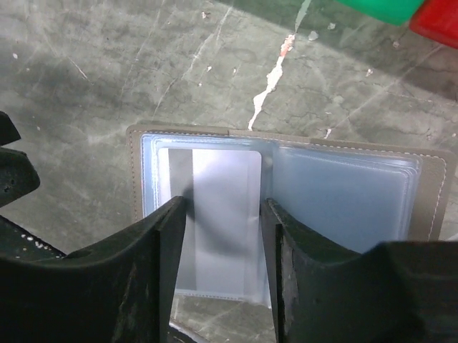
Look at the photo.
fingertips → the card holder @ <365, 196> (millimetres): 68
